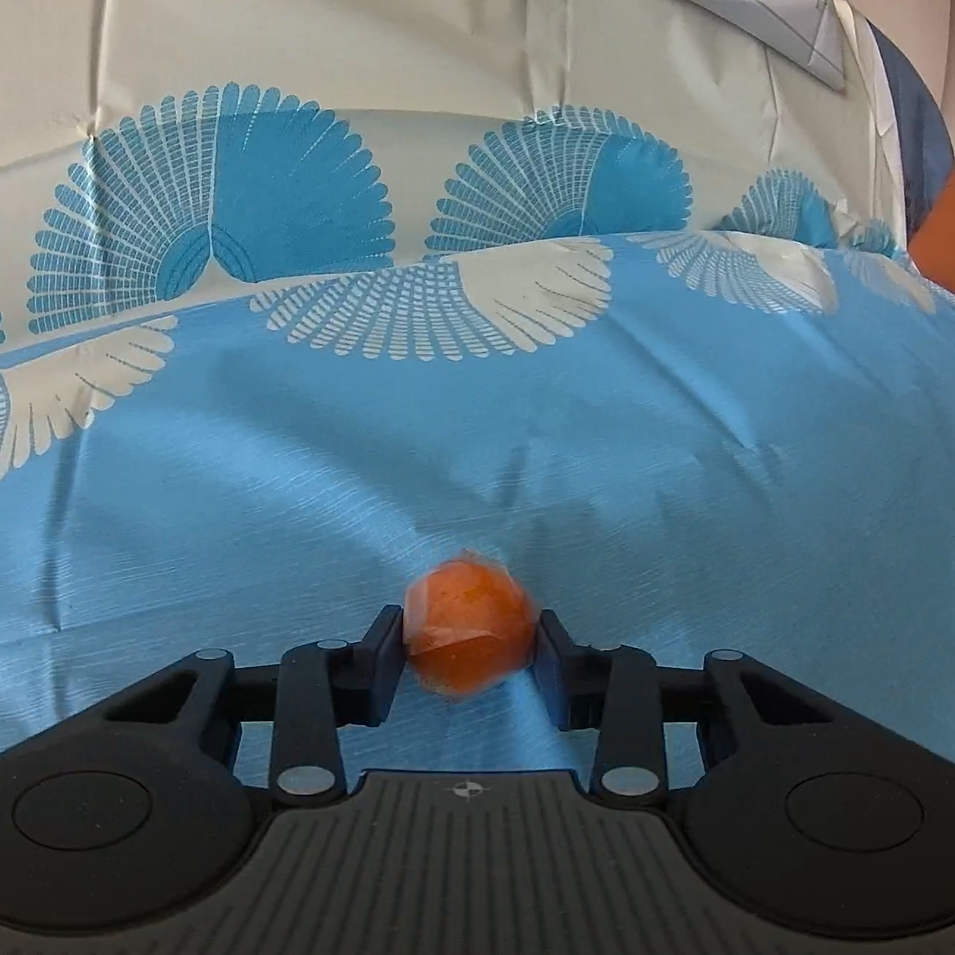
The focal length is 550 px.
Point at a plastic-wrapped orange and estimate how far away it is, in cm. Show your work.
Pixel: (468, 628)
Endpoints: (408, 658), (525, 590)
Size in the image = √((525 − 408)² + (658 − 590)²) = 135 px
Actual size ≈ 3.3 cm
Distance from the camera = focal length × actual size ÷ size in the image = 550 × 3.3 ÷ 135 = 13.4 cm
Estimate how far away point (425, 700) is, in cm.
15.4
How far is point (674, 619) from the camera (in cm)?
17.7
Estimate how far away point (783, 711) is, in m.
0.074
